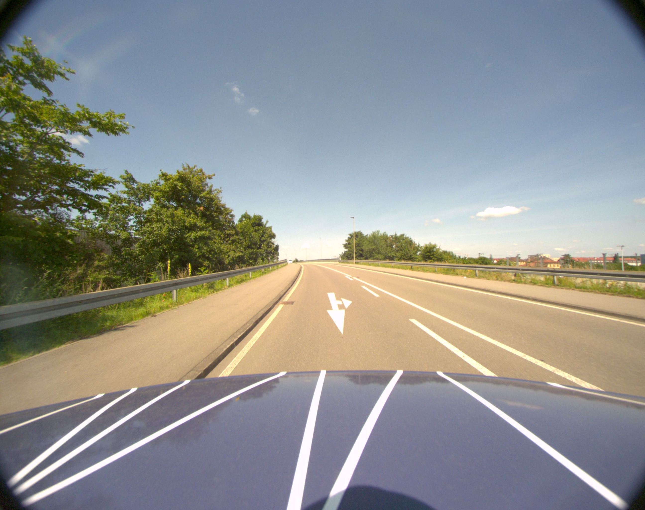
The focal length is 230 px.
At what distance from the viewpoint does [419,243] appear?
29.0 metres

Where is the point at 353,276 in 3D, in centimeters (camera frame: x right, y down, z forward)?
(245, 153, 1854)

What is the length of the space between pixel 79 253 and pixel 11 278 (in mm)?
1504

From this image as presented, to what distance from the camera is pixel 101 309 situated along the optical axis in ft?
14.6

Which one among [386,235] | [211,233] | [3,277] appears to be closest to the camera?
[3,277]

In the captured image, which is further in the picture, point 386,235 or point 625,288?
point 386,235

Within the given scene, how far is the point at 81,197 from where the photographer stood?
22.0 feet

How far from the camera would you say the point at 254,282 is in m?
13.2

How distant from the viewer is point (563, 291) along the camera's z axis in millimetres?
8443

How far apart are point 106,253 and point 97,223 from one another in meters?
3.79

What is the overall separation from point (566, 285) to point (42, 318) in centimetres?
1469

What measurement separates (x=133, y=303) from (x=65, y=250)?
2.55 metres

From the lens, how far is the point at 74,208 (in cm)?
689

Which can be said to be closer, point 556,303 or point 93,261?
point 556,303

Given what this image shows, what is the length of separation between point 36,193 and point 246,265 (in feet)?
59.5

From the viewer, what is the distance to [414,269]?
20598 mm

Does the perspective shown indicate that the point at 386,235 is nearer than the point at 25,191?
No

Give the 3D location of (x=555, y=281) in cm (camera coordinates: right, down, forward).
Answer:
(893, 91, 873)

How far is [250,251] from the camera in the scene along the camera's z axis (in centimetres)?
2526

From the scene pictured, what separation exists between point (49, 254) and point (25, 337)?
297cm

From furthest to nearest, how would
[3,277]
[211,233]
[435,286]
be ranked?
1. [211,233]
2. [435,286]
3. [3,277]

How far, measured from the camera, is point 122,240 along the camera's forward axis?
10.0 m

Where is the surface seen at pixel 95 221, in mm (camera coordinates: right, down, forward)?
(-10471, -1672, 10388)
